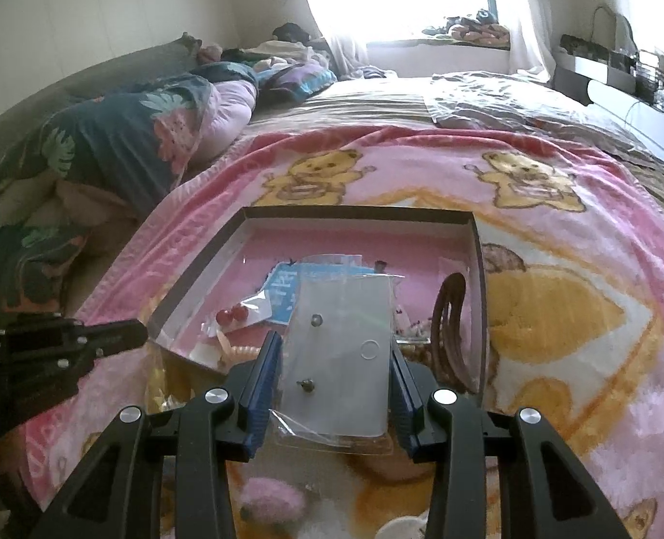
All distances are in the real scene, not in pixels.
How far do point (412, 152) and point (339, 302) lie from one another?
48.6 cm

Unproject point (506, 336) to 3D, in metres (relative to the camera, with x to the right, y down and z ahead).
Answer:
(0.152, 0.059, 0.222)

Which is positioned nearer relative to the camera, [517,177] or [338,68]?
[517,177]

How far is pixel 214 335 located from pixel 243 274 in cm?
9.4

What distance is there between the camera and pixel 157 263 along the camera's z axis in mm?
410

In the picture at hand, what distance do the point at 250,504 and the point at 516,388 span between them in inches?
8.19

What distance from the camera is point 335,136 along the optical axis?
1.973 feet

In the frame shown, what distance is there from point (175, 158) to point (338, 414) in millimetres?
583

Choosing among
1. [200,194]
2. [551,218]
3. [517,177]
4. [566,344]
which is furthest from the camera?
[200,194]

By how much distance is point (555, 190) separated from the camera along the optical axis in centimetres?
36.1

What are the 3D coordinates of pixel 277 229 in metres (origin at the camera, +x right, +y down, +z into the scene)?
(-0.073, -0.054, 0.391)

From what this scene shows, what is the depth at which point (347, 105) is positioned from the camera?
927mm

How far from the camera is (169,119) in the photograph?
478 mm

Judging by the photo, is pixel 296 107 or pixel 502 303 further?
pixel 296 107

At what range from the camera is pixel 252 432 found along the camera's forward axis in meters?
0.068

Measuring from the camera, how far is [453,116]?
585 millimetres

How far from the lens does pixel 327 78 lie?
1.290m

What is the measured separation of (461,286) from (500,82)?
144.3cm

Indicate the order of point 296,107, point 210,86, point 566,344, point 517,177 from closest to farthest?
1. point 566,344
2. point 517,177
3. point 210,86
4. point 296,107

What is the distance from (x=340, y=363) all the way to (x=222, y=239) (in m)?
0.305

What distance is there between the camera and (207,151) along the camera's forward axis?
656 mm

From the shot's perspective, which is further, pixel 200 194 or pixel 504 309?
pixel 200 194

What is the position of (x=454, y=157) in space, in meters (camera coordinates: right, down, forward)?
(0.222, -0.202, 0.475)
